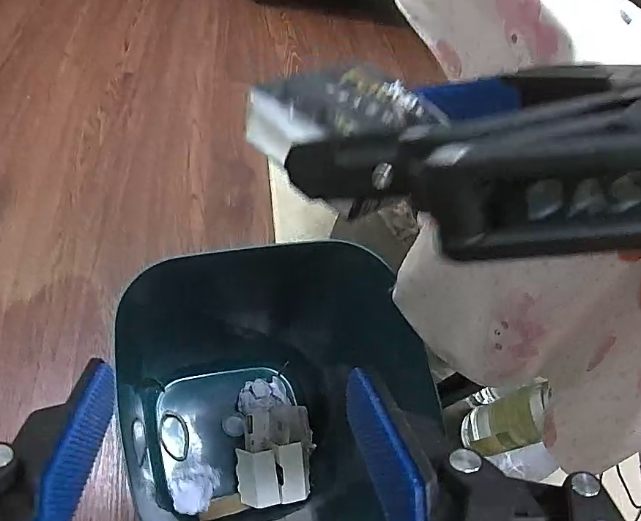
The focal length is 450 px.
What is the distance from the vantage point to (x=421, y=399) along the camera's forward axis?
0.339m

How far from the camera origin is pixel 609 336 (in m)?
0.211

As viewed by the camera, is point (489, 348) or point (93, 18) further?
point (93, 18)

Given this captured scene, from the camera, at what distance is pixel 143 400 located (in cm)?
48.5

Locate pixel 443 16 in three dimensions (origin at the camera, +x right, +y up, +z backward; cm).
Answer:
(9.0, 16.0, -26.4)

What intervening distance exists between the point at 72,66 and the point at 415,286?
0.825m

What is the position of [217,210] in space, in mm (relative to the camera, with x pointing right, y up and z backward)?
(-158, 78, -684)

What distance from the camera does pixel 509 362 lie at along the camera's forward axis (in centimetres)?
27.8

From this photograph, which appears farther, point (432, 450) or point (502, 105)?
point (502, 105)

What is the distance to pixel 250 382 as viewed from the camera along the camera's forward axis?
542 millimetres

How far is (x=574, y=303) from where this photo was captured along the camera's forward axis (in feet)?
0.732

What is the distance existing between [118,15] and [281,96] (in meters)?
1.010

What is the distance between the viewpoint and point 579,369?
236mm

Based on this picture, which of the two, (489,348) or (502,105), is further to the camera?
(489,348)

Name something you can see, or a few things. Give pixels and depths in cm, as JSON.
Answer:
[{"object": "floor", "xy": [122, 120], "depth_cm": 71.6}, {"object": "bin", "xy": [269, 296], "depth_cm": 41.6}]

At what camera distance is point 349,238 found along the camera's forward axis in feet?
1.848

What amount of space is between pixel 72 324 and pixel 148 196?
23.6 cm

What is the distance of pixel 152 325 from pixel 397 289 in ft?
0.705
